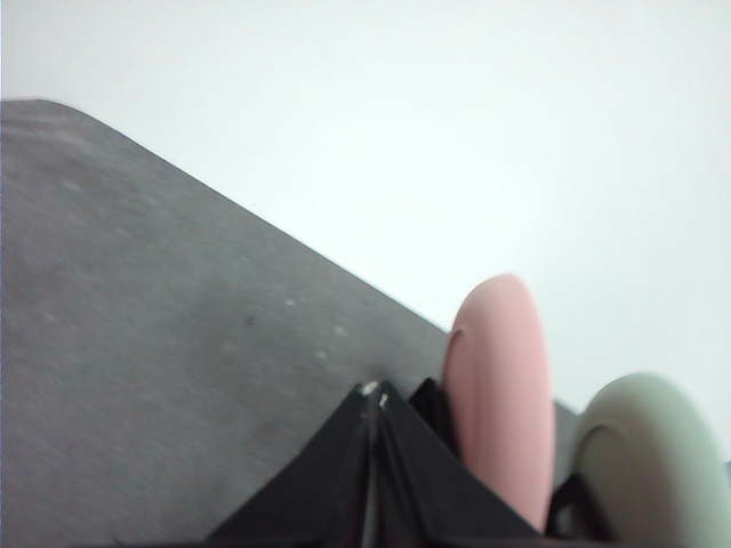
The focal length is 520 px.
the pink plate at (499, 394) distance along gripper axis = 14.0 cm
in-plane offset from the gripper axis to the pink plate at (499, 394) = right by 6.8 cm / down by 9.1 cm
